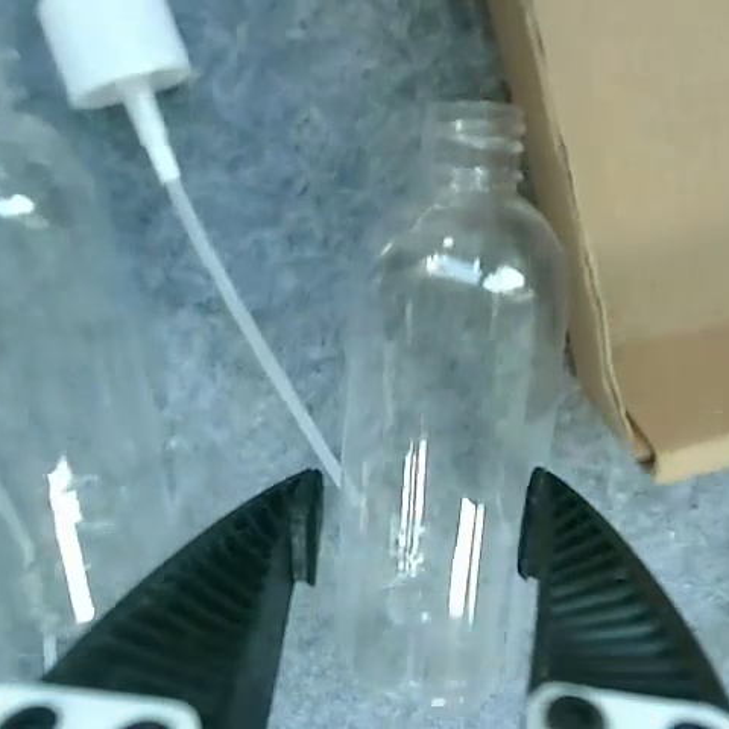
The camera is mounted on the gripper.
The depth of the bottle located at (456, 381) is 15.8 centimeters.
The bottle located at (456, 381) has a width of 5.0 centimeters.
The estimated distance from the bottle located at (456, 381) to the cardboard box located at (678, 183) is 6.3 centimeters.
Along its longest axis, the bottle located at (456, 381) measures 15.0 centimeters.
